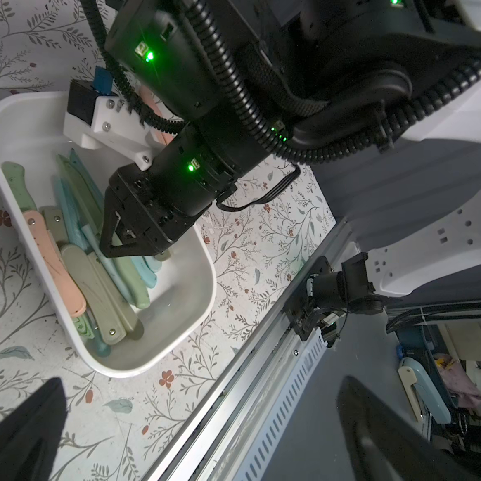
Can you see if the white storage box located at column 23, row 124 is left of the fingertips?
yep
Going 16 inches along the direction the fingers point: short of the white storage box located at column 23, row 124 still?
nope
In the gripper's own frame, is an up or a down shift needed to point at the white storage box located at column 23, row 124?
up
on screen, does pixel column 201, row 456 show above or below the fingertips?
below
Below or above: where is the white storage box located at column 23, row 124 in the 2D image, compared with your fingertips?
above
